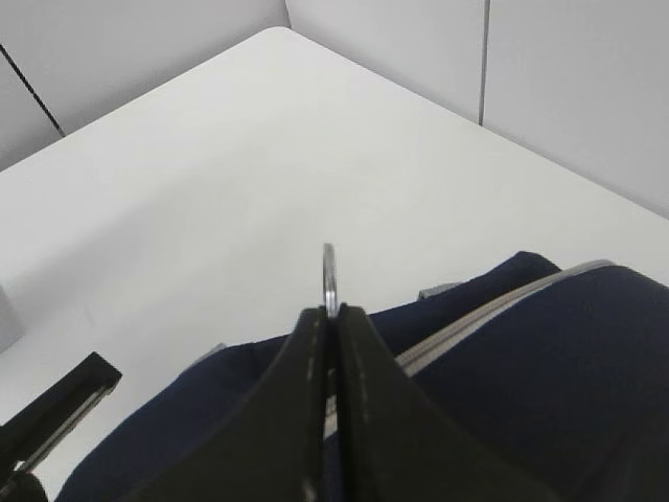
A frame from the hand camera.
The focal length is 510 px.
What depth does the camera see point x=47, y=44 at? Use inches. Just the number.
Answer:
26.9
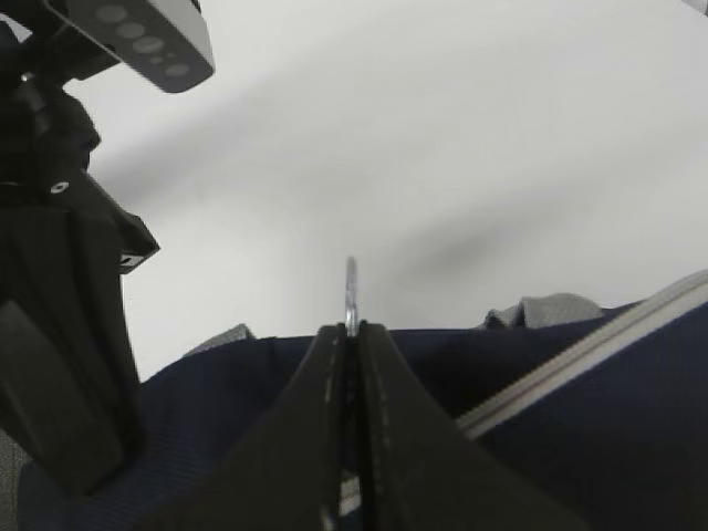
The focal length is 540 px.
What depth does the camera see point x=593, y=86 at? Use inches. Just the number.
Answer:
17.1
